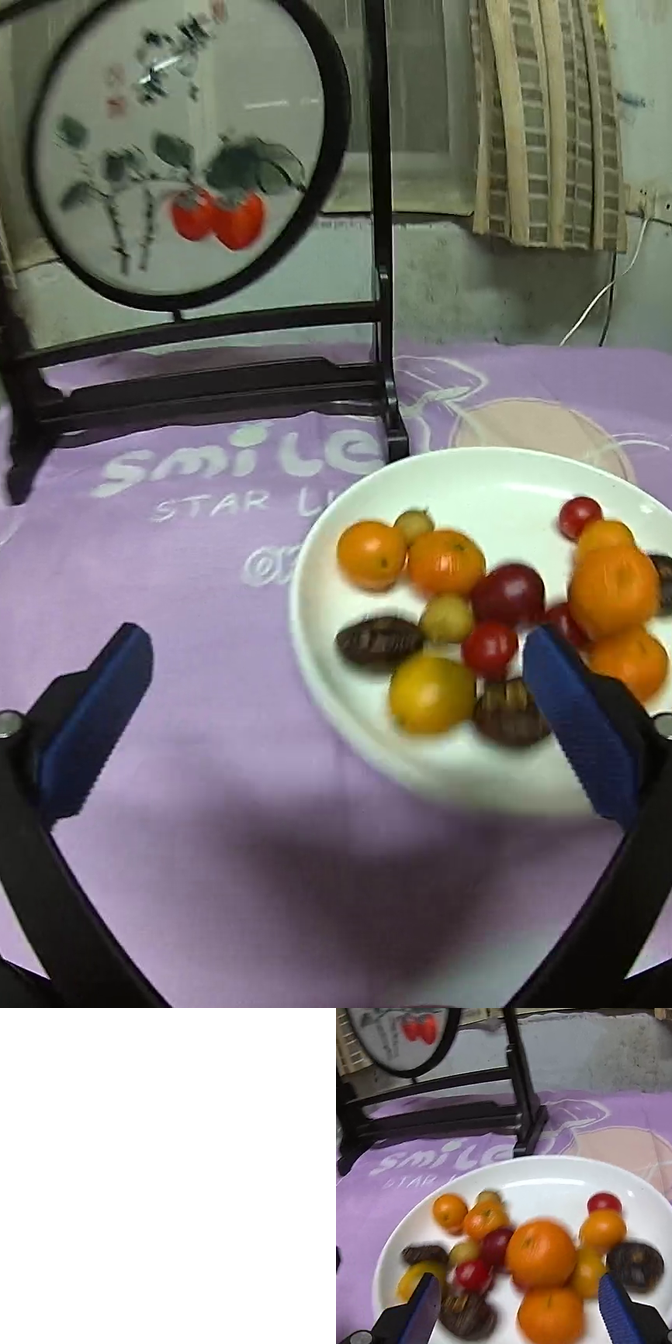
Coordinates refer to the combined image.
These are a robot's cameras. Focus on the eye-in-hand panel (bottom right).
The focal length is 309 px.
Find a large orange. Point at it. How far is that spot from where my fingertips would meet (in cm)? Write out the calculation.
Where the fingertips would meet: pixel (524, 1284), depth: about 12.9 cm
Large orange: pixel (541, 1256), depth: about 18.0 cm
Forward = object depth - fingertip depth = 18.0 - 12.9 = 5.1 cm
Right of the fingertips: about 1.0 cm
Down from the fingertips: about -0.3 cm
Distance = sqrt(forward^2 + right^2 + down^2) = sqrt(5.1^2 + 1.0^2 + (-0.3)^2) = 5.2 cm
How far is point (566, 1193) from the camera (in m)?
0.309
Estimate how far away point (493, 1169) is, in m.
0.334
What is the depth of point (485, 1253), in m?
0.235
